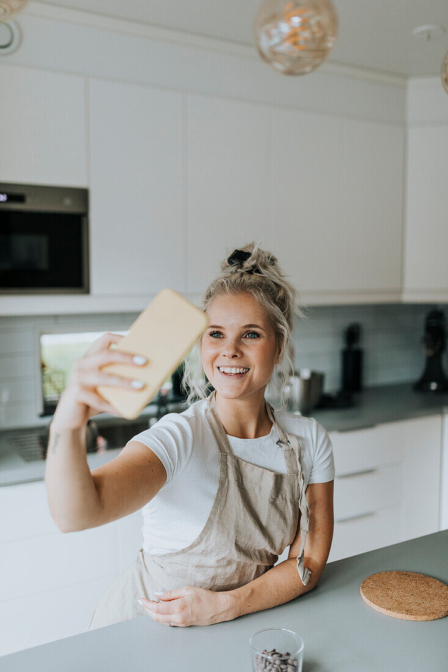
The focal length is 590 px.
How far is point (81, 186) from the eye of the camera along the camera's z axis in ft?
7.67

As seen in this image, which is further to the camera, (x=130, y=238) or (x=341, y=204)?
(x=341, y=204)

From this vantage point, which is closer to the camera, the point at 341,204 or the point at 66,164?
the point at 66,164

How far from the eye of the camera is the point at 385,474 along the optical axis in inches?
113

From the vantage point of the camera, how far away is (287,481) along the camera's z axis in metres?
1.35

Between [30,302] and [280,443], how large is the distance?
1.32 m

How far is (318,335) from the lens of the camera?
339 centimetres

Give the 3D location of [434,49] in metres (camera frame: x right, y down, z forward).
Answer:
(0.96, -1.31, 2.68)

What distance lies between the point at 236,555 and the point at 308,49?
1027 millimetres

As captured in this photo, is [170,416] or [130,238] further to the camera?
[130,238]

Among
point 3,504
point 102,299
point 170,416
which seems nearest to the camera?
point 170,416

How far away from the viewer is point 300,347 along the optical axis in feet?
10.9

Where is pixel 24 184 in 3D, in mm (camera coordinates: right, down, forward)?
(-753, -574, 2221)

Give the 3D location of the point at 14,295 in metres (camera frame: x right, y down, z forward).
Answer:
(-0.80, -0.15, 2.24)

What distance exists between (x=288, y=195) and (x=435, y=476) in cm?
163

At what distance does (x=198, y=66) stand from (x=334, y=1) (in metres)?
0.65

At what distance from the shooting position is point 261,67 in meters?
2.71

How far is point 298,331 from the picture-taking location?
3316 millimetres

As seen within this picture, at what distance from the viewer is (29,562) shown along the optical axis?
6.83 ft

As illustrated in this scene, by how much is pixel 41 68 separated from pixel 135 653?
80.3 inches

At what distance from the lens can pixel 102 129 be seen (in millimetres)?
2350

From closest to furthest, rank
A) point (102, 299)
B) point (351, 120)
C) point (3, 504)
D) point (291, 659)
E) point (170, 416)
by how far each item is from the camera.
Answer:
point (291, 659) < point (170, 416) < point (3, 504) < point (102, 299) < point (351, 120)

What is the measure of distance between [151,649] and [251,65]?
246cm
